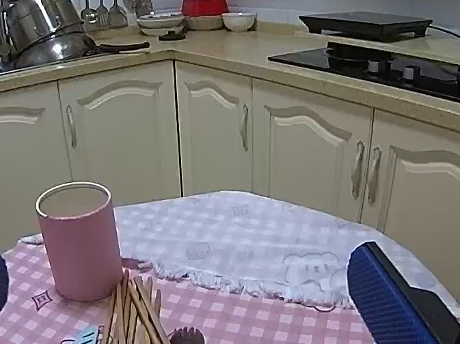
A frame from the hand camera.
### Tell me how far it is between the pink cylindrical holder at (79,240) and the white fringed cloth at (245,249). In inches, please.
approx. 8.1 inches

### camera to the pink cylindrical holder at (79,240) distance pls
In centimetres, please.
approx. 39.8 centimetres

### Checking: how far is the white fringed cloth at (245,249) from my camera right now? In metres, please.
approx. 0.494 metres

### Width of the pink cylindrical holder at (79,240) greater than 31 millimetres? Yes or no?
yes

